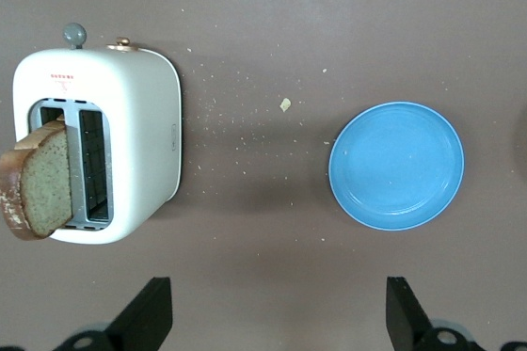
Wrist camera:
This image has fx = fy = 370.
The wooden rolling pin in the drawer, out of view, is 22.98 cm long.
how much sideways and how much vertical for the gripper to target the toaster @ (132, 134)
Measure in centimetres. Reply in plain English.
Getting the TCP in line with the toaster @ (132, 134) takes 17.7 cm to the left and 5.6 cm up.

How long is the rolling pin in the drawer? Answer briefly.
22.98 cm

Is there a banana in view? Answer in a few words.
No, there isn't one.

What's the approach-axis offset to the toaster @ (132, 134) from the fingertips, in centimetres? Reply in plain English.
In the gripper's forward direction, the gap from the tips to the toaster @ (132, 134) measures 23.8 cm.

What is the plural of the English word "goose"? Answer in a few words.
The plural is "geese".

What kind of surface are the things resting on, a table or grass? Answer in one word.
Table

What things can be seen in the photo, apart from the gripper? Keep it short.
A toaster, bread, a blue plate and crumbs

